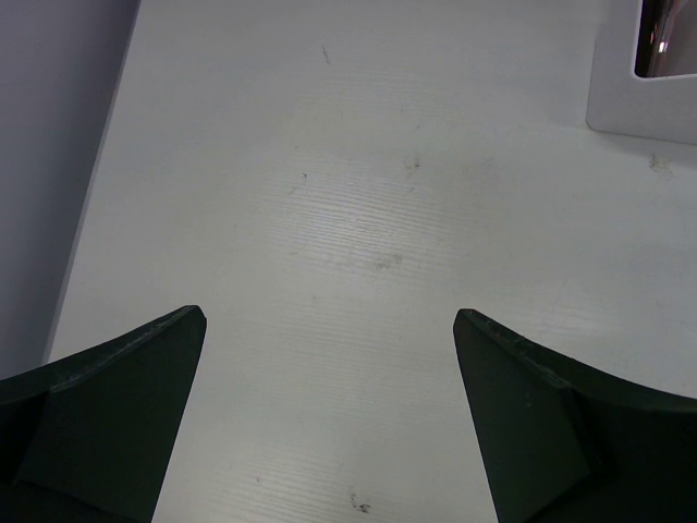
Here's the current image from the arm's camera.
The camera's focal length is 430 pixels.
1. How much distance separates the camera from the point at (317, 57)? Report lengths in mm. Format: JSON
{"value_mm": 385}
2. What is the distance between the camera and the point at (586, 34)? Report lengths in mm. Format: JSON
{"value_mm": 364}
3. Say the depth of the point at (58, 299). Report lengths in mm. Format: JSON
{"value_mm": 393}
4. Distance from the point at (139, 158) to the point at (218, 259)? Report lengths in mm. Format: JSON
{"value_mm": 124}
